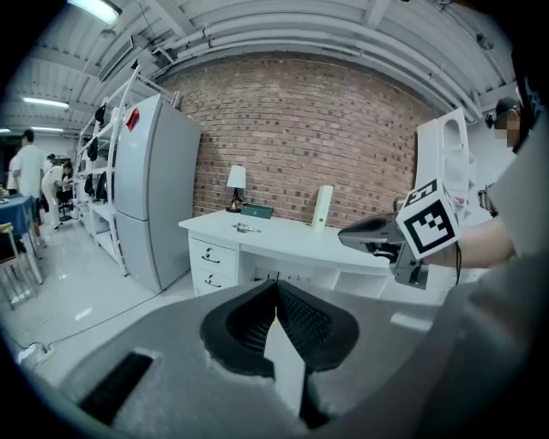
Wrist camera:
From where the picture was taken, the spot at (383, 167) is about 0.947 m away.
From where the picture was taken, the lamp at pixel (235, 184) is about 0.995 m away.
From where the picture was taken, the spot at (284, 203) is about 1.117 m away.
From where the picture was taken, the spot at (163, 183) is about 0.760 m away.
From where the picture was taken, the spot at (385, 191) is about 0.987 m away.
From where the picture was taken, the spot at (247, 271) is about 0.862 m away.
